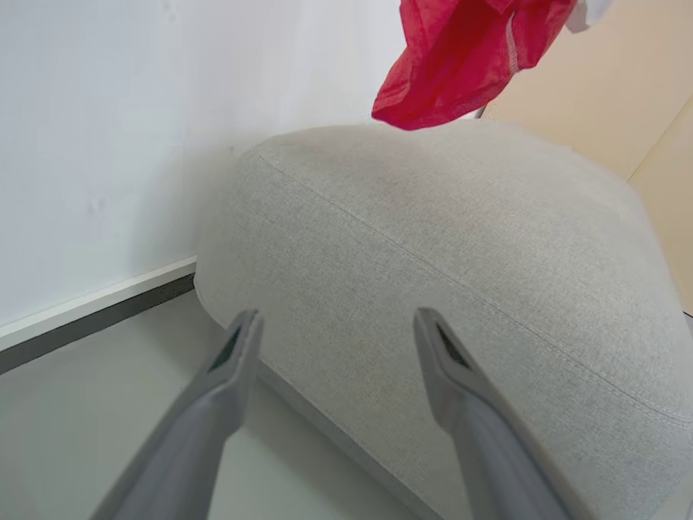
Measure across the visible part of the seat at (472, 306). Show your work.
Real span ~ 50.3 cm
Endpoints: (276, 136), (678, 485)
Span in pixels = sqrt((678 - 276)**2 + (485 - 136)**2) = 532 px
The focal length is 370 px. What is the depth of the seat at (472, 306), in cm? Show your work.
Depth = focal length * real span / span in pixels = 370 * 50.3 / 532 = 35.0 cm
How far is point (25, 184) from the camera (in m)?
0.36
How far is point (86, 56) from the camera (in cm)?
34.2
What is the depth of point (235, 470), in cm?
45.5
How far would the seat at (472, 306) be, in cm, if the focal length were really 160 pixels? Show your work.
Depth = focal length * real span / span in pixels = 160 * 50.3 / 532 = 15.1 cm
